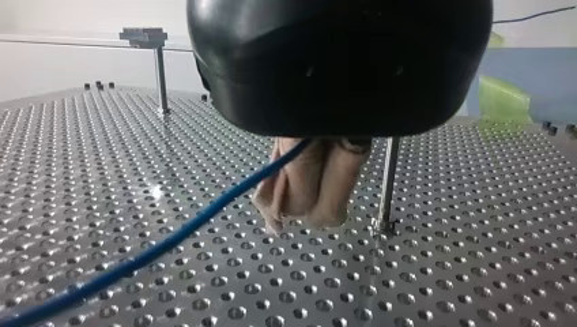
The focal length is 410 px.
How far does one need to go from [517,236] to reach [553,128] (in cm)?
35.7

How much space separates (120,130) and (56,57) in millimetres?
1009

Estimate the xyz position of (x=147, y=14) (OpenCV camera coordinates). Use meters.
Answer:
(-0.501, -0.557, 1.429)

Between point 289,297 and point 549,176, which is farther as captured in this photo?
point 549,176

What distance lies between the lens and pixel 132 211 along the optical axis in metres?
0.310

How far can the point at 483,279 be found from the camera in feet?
0.800

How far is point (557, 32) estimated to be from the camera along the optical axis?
1032 millimetres

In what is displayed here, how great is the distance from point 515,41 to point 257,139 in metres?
0.891

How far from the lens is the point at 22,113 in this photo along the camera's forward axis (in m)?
0.570

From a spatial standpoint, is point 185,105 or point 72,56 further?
point 72,56

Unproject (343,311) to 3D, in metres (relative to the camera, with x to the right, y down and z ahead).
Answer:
(0.026, 0.070, 0.215)

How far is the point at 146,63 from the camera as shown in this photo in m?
1.223

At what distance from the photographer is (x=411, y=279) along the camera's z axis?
24.7cm

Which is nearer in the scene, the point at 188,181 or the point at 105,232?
the point at 105,232

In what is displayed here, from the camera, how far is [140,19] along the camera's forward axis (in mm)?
1443

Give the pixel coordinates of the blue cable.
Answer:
(170, 239)

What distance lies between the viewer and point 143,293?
22.4cm

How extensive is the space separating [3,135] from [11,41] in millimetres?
1110
